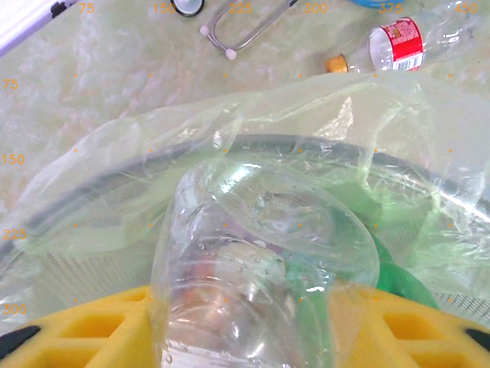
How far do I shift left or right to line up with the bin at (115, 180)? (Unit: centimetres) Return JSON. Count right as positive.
{"right_cm": -4.8}
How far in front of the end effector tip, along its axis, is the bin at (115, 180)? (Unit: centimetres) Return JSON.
{"answer_cm": 2.5}
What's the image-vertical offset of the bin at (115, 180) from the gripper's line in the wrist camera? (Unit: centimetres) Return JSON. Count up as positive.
{"up_cm": 2.1}
